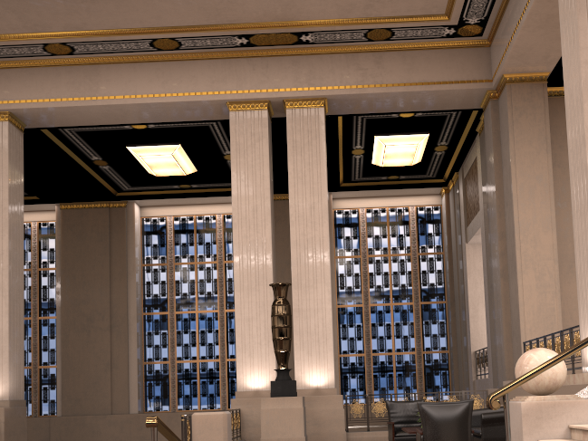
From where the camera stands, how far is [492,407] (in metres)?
6.70

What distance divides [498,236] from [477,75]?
9.62ft

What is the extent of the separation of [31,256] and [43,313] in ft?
5.30

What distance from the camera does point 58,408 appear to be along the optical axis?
20747 mm

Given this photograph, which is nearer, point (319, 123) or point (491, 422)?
point (491, 422)

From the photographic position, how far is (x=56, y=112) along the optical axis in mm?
15333

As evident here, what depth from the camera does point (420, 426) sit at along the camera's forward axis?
11.4 m

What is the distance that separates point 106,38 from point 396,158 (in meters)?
7.10

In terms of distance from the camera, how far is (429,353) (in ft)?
68.9

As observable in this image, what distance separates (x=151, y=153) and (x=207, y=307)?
544 cm

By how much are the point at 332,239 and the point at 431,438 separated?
12646mm

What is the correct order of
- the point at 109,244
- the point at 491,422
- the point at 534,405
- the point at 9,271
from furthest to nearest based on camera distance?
the point at 109,244 > the point at 9,271 > the point at 491,422 > the point at 534,405

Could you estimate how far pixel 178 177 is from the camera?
20287 mm

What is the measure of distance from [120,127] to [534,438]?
11.7m

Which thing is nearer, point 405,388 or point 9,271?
point 9,271

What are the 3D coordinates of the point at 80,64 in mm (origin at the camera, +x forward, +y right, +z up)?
(15192, -3870, 2784)

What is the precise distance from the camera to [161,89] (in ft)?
49.2

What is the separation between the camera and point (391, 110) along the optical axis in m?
15.6

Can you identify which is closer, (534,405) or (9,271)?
(534,405)

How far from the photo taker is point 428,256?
21.6m

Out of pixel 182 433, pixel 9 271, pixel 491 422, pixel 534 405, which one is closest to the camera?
pixel 534 405

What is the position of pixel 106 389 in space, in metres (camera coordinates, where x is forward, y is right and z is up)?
(20.71, -4.91, -4.42)

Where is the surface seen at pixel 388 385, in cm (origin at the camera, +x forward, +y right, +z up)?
(2090, 251, -439)
